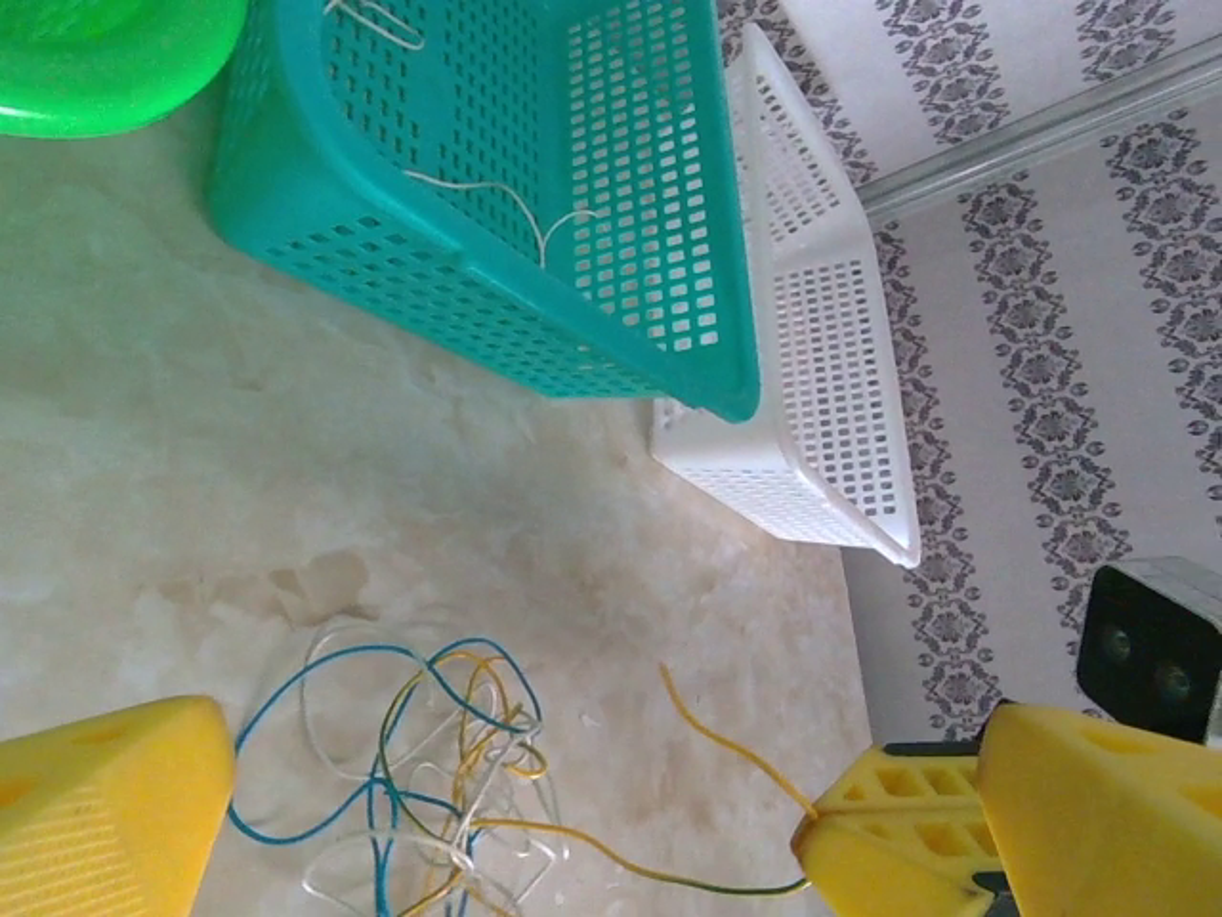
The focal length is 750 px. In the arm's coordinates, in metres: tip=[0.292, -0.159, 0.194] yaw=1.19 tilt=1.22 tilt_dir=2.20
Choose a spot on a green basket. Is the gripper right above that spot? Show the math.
Green basket: at (90, 67)
Where the gripper would land: (14, 779)
Error right in the picture ≈ -0.060 m, ignoring height (the point only appears right of the landing spot because of the viewpoint)
Error up in the picture ≈ 0.121 m
Picture right, in the arm's axes = (cos(yaw), sin(yaw)) = (cos(1.19), sin(1.19)) = (0.372, 0.928)
Picture up, in the arm's axes = (-sin(yaw), cos(yaw)) = (-0.928, 0.372)
Move = error right × picture right + error up × picture up = -0.060 × (0.372, 0.928) + 0.121 × (-0.928, 0.372) = (-0.135, -0.011) m
Target = tip + move = (0.292, -0.159) + (-0.135, -0.011) = (0.157, -0.170) m
Distance to move = √((-0.135)² + (-0.011)²) = 0.135 m
Lined up (within 0.02 m)? 0.135 ≥ 0.02, so no
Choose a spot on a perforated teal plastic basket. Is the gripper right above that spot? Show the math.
Perforated teal plastic basket: at (583, 104)
Where the gripper would land: (14, 779)
Error right in the picture ≈ 0.167 m
Error up in the picture ≈ 0.390 m
Picture right, in the arm's axes = (cos(yaw), sin(yaw)) = (cos(1.19), sin(1.19)) = (0.372, 0.928)
Picture up, in the arm's axes = (-sin(yaw), cos(yaw)) = (-0.928, 0.372)
Move = error right × picture right + error up × picture up = 0.167 × (0.372, 0.928) + 0.390 × (-0.928, 0.372) = (-0.300, 0.300) m
Target = tip + move = (0.292, -0.159) + (-0.300, 0.300) = (-0.008, 0.141) m
Distance to move = √((-0.300)² + 0.300²) = 0.424 m
Lined up (within 0.02 m)? 0.424 ≥ 0.02, so no
